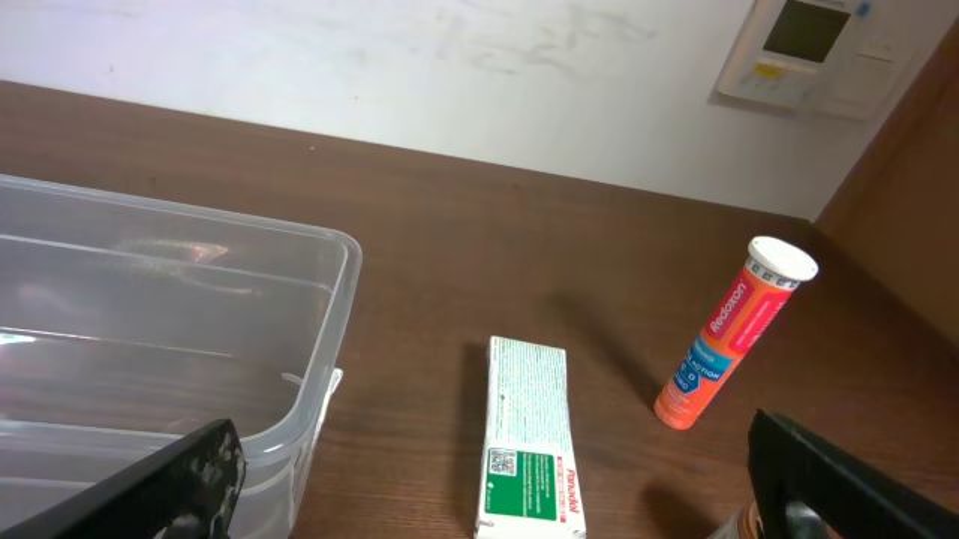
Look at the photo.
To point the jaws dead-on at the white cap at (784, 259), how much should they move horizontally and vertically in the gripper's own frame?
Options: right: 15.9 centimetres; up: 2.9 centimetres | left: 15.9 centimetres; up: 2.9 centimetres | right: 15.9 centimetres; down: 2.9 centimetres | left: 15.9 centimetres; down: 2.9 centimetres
right: 15.9 centimetres; down: 2.9 centimetres

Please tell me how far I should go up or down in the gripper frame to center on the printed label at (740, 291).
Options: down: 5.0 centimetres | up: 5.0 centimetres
down: 5.0 centimetres

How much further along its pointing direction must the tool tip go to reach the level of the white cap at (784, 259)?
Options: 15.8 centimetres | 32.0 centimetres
15.8 centimetres

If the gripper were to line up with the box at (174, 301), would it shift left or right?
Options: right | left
left

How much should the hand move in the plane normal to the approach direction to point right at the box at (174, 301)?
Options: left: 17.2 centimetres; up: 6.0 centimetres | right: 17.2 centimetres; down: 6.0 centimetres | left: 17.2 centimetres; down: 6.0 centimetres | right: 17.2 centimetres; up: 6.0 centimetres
left: 17.2 centimetres; down: 6.0 centimetres

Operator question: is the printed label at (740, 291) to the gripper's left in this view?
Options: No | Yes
No

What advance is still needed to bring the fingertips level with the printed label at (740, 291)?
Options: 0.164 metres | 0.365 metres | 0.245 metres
0.164 metres

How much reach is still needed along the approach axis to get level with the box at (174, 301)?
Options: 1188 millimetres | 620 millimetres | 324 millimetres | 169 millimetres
169 millimetres

